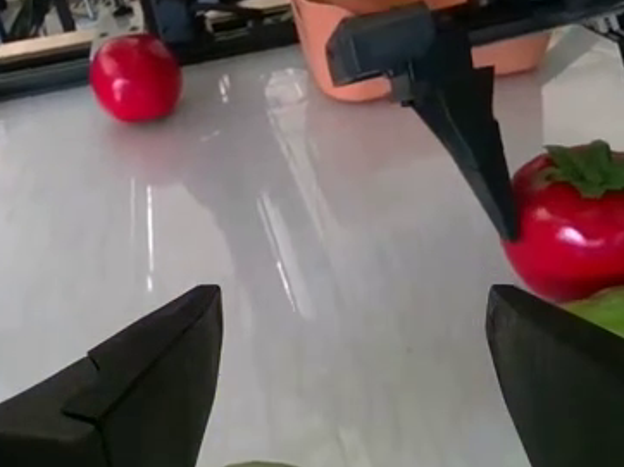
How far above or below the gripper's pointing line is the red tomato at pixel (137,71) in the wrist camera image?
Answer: Up: 1.6 cm
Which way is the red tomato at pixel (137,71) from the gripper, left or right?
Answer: Left
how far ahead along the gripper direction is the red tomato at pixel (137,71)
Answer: 32.2 cm
